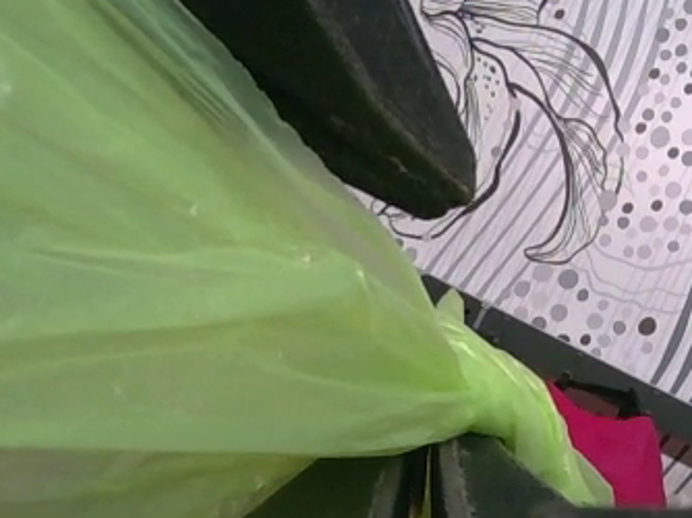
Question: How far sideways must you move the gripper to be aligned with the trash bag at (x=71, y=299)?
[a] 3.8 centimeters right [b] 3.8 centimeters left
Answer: [b] 3.8 centimeters left

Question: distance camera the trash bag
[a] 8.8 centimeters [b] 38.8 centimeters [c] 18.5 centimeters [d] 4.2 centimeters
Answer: [a] 8.8 centimeters

